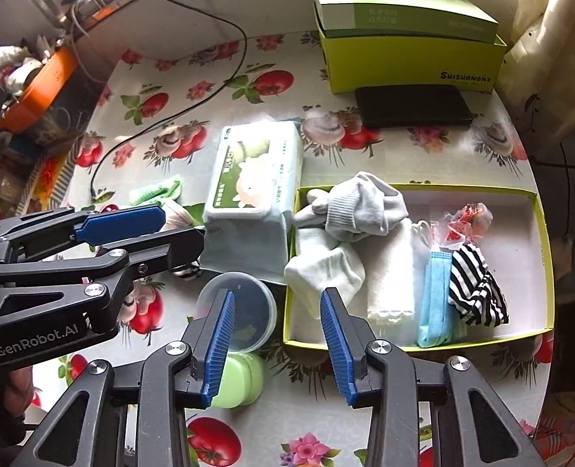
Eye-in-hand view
**Question:** The surface at 365,56 is it farther from camera than the surface at 170,116?
(1) Yes
(2) No
**Answer:** 2

**Question:** What's the 3D distance the surface at 287,377 to the surface at 69,118?
(1) 181 centimeters
(2) 284 centimeters
(3) 115 centimeters
(4) 74 centimeters
**Answer:** 4

**Question:** Of the surface at 287,377 and the surface at 120,393, which lies nearer to the camera?
(1) the surface at 287,377
(2) the surface at 120,393
**Answer:** 2

**Question:** Is the surface at 453,66 located more distant from the camera compared to the surface at 69,118?
(1) No
(2) Yes
**Answer:** 1

